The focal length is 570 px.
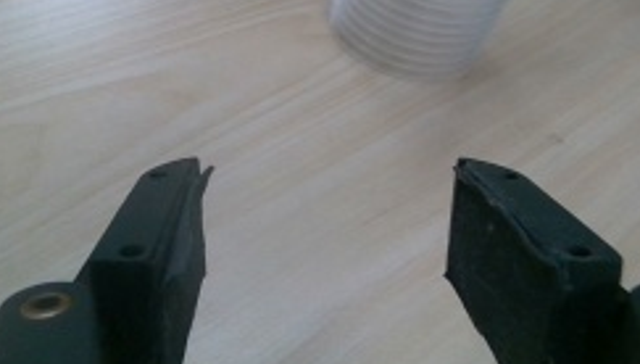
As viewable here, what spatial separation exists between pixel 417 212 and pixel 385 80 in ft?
0.21

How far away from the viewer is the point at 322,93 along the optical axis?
226 mm

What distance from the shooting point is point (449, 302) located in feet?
0.60

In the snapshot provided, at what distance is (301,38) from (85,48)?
0.09 meters

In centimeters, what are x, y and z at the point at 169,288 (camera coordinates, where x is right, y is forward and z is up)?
(-2.0, 7.5, -1.4)

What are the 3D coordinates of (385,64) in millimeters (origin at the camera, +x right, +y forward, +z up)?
(27, 240, 49)

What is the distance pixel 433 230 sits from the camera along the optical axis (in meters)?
0.20

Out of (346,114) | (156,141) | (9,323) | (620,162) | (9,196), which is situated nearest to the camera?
(9,323)

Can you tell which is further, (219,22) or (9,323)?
(219,22)

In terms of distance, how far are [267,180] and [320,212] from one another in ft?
0.07

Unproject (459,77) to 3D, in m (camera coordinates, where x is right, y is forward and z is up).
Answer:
(0.060, 0.253, 0.045)

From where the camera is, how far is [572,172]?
23.4 cm

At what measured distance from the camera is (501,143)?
0.765 ft

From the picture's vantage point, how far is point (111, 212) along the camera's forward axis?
0.564 ft

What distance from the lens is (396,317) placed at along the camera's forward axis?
0.17m

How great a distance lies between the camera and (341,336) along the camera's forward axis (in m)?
0.17

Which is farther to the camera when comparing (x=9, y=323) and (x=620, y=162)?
(x=620, y=162)

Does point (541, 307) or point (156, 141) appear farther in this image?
point (156, 141)

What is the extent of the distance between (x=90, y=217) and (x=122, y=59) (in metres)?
0.07

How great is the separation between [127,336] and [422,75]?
7.63 inches

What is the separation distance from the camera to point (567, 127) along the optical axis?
0.819ft

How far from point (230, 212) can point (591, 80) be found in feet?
0.62

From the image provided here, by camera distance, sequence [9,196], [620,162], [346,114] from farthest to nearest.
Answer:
[620,162], [346,114], [9,196]
